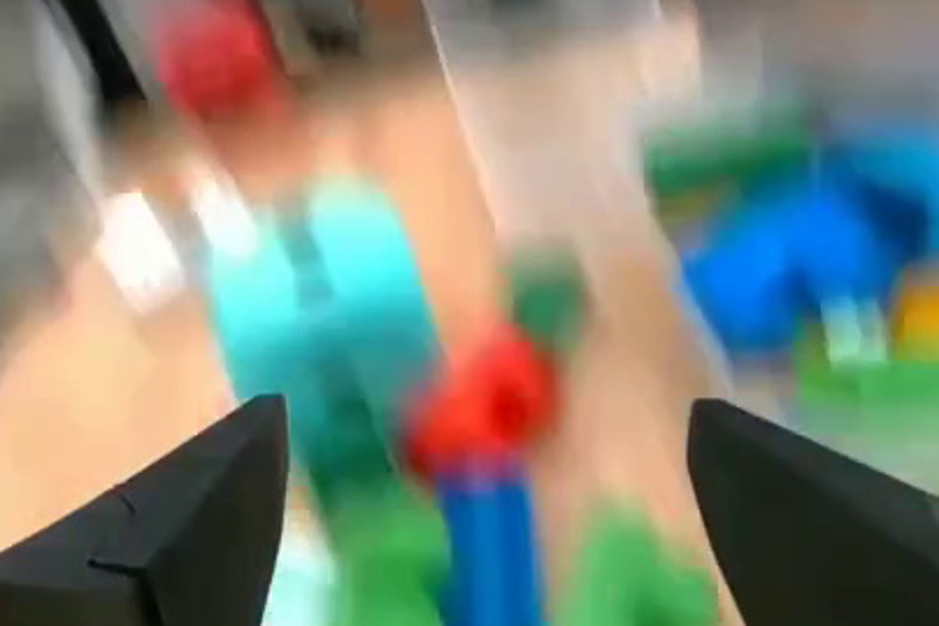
<question>What's the along-axis gap between the gripper tips and the red block at pixel (484, 410)?</question>
<answer>14.0 cm.</answer>
<question>What's the along-axis gap between the gripper tips and the blue block at pixel (491, 596)?</question>
<answer>7.3 cm.</answer>
<question>As viewed from the wrist camera, by how much is the blue block at pixel (491, 596) above or below the gripper's line?</question>
<answer>Down 9.5 cm.</answer>
<question>Does the ray from the fingers go within 5 cm of the red block at pixel (484, 410)?</question>
<answer>Nope.</answer>
